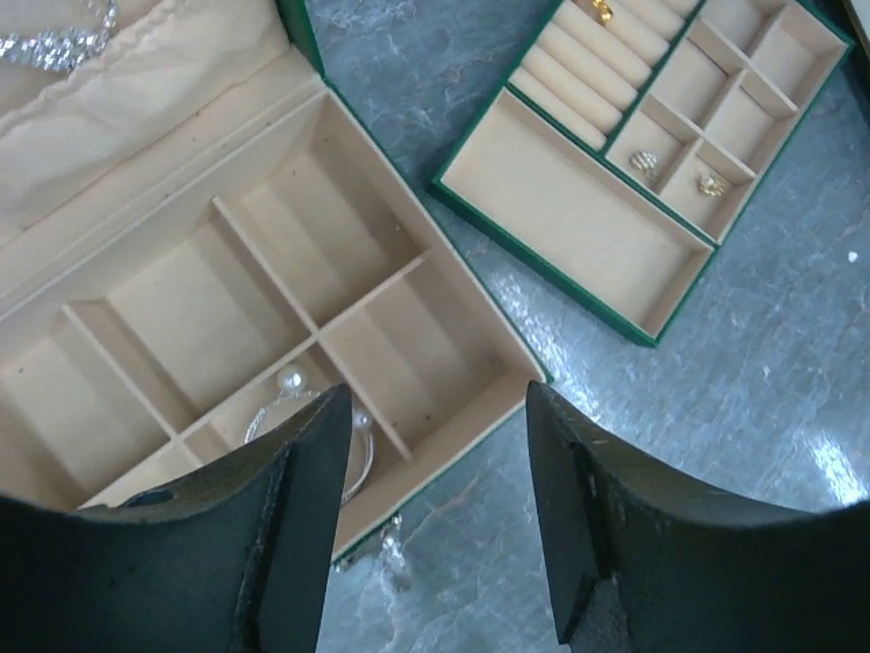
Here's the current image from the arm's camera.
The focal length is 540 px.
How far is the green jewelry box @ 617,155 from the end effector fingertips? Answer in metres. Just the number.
0.215

